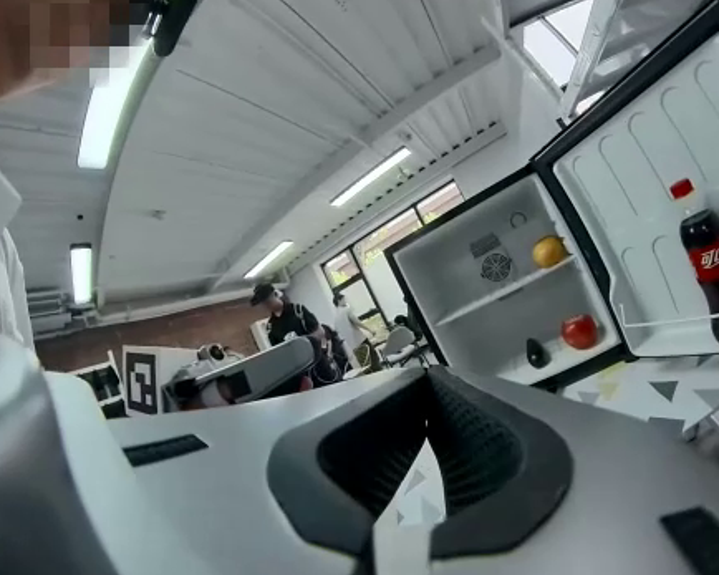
Estimate the distance between the camera and pixel x=466, y=246. Report lengths in cm. Just the number. Answer: 67
what depth is pixel x=504, y=309 at
Report lengths in cm. Just the number. Answer: 64
What distance is pixel x=237, y=242 from the camera at? Report lengths in cm. Just the number. Answer: 369
How much greater is the camera distance to pixel x=265, y=259 than to pixel x=521, y=19? Report lengths in cm. Just the number. Answer: 326
